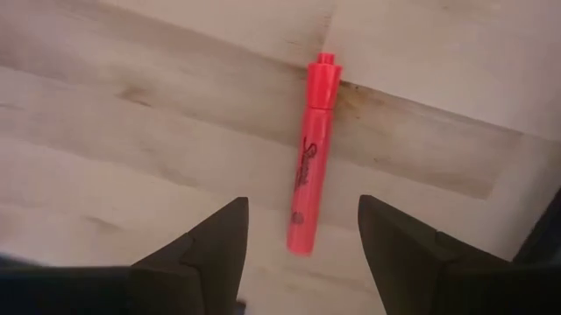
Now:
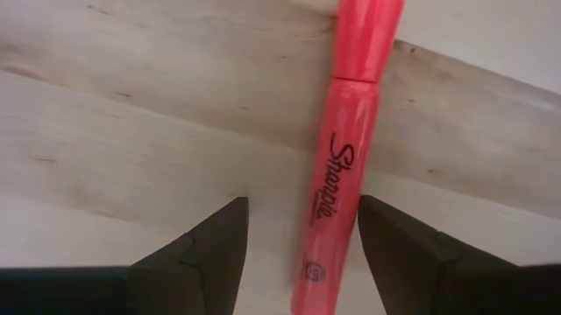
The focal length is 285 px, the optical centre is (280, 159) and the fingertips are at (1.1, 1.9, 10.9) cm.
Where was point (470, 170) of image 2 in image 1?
[401, 160]
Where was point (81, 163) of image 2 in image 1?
[165, 149]
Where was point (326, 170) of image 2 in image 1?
[301, 157]
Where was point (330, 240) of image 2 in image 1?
[306, 198]
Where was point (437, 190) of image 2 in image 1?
[380, 172]
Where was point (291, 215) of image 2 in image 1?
[282, 184]
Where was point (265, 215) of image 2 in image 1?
[266, 183]
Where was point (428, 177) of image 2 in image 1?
[374, 163]
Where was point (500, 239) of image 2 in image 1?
[427, 207]
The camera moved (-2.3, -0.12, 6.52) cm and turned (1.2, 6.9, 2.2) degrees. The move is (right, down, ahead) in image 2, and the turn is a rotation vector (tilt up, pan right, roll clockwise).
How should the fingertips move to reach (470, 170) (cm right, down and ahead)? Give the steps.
Same point in image 1: (401, 160)
Lens distortion: small
Without the rotation = (401, 160) rotated by (-1.2, -6.9, -2.2) degrees = (362, 162)
Parallax in x = 362 - 470 = -108 px
Pixels from centre = 362 - 280 = 82 px
Depth = (focal length * move right - pixels from centre * move ahead) / parallax = (285 * (-2.3) - 82 * 6.52) / (-108) = (-655.5 - 534.64) / (-108) = -1190.14 / (-108) = 11.0 cm
Right of the camera = (x - centre x) * depth / focal length = (470 - 280) * 11.0 / 285 = 7.3 cm
Down from the camera = (y - centre y) * depth / focal length = (170 - 159) * 11.0 / 285 = 0.4 cm
From the fingertips = (right, down, depth) - fingertips = (7.3, 0.4, 11.0) - (1.1, 1.9, 10.9) = (6.2, -1.5, 0.1) cm
Between the fingers? no
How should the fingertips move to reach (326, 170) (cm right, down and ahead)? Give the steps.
Same point in image 1: (301, 157)
Lens distortion: small
Without the rotation = (301, 157) rotated by (-1.2, -6.9, -2.2) degrees = (267, 163)
Parallax in x = 267 - 326 = -59 px
Pixels from centre = 267 - 280 = -13 px
Depth = (focal length * move right - pixels from centre * move ahead) / parallax = (285 * (-2.3) - (-13) * 6.52) / (-59) = (-655.5 - (-84.76)) / (-59) = -570.74 / (-59) = 9.7 cm
Right of the camera = (x - centre x) * depth / focal length = (326 - 280) * 9.7 / 285 = 1.6 cm
Down from the camera = (y - centre y) * depth / focal length = (170 - 159) * 9.7 / 285 = 0.4 cm
From the fingertips = (right, down, depth) - fingertips = (1.6, 0.4, 9.7) - (1.1, 1.9, 10.9) = (0.5, -1.5, -1.2) cm
Between the fingers? no
